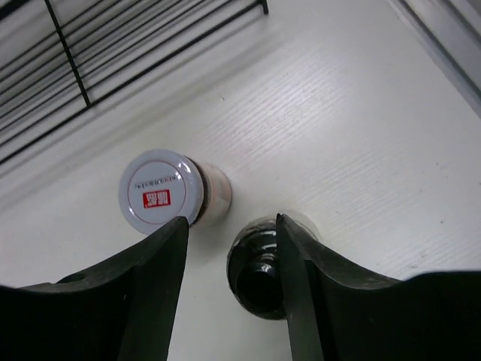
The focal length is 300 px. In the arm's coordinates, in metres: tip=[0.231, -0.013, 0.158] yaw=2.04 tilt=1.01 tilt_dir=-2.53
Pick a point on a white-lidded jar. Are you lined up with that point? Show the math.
White-lidded jar: pixel (166, 186)
Where the gripper would land if it went straight down: (270, 219)
Gap right in the picture ~ -0.057 m
Gap up in the picture ~ 0.023 m
Picture right, in the arm's axes = (cos(yaw), sin(yaw)) = (cos(2.04), sin(2.04)) = (-0.452, 0.892)
Picture up, in the arm's axes = (-sin(yaw), cos(yaw)) = (-0.892, -0.452)
Move = gap right * picture right + gap up * picture up = -0.057 * (-0.452, 0.892) + 0.023 * (-0.892, -0.452) = (0.005, -0.061) m
New position = tip + move = (0.231, -0.013) + (0.005, -0.061) = (0.236, -0.074) m
Length of the move = sqrt(0.005**2 + (-0.061)**2) = 0.061 m
Lined up (within 0.02 m)? 0.061 >= 0.02, so no
